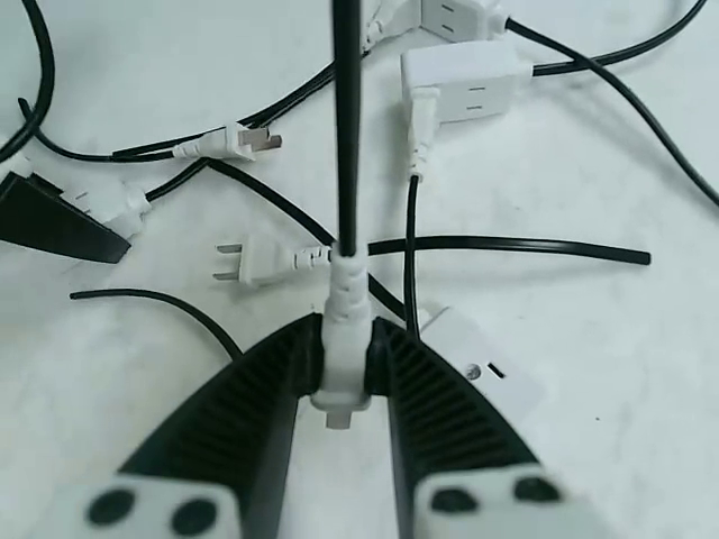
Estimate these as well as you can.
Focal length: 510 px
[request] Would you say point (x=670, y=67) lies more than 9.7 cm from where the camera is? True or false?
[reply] True.
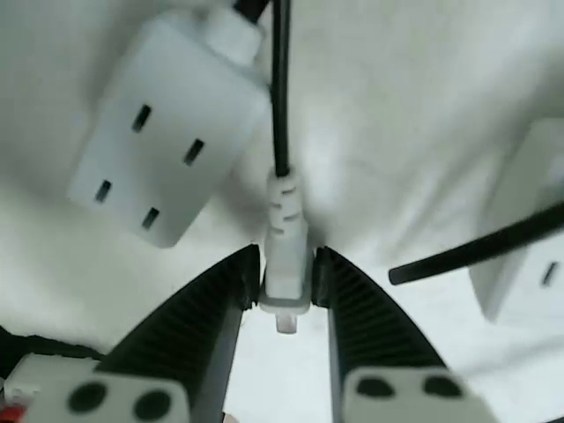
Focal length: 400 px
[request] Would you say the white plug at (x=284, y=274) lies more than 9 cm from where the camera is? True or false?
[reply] True.
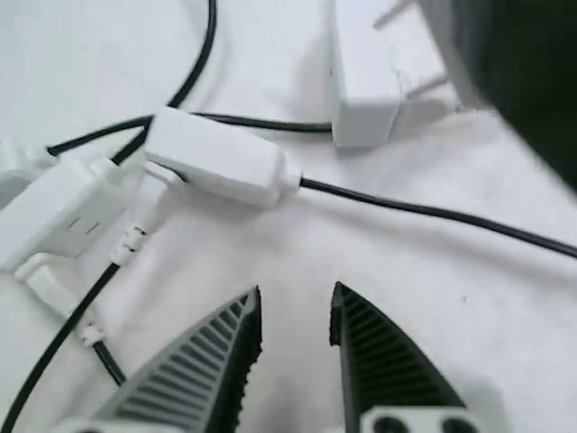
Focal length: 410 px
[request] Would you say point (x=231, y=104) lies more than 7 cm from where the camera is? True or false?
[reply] True.
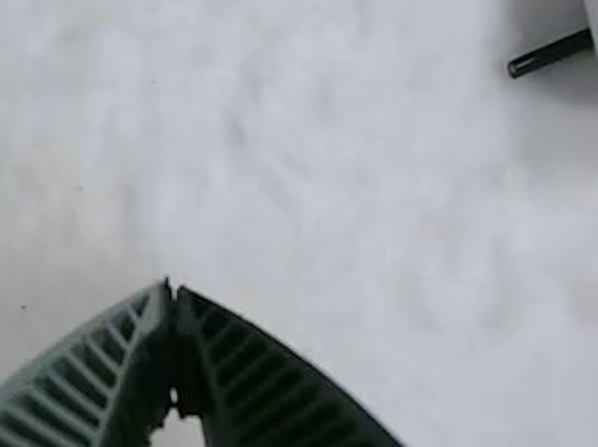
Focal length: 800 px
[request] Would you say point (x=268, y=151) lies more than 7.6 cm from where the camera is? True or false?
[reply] True.
